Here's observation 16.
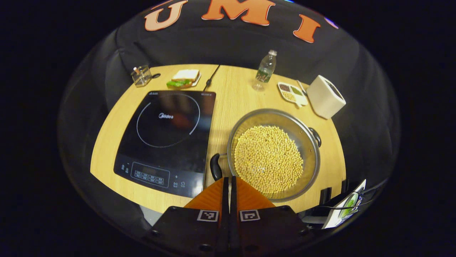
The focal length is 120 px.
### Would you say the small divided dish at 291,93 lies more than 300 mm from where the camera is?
Yes

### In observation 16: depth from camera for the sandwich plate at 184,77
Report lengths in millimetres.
About 398 mm from the camera.

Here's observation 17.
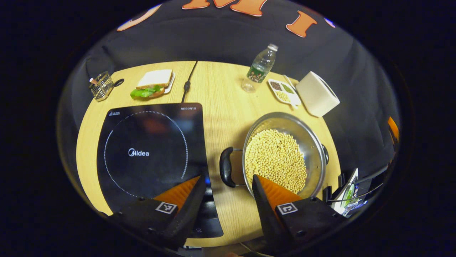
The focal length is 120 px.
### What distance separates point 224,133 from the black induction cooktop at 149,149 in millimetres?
roughly 174 mm

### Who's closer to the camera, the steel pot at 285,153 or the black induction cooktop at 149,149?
The closer one is the black induction cooktop.

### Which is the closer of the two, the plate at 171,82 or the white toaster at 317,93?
Closer: the plate

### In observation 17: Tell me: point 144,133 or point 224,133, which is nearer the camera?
It looks like point 144,133 is nearer.

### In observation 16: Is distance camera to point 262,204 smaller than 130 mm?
Yes

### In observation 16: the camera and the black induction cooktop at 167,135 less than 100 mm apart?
No

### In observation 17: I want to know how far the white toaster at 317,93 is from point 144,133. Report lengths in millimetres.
~609 mm

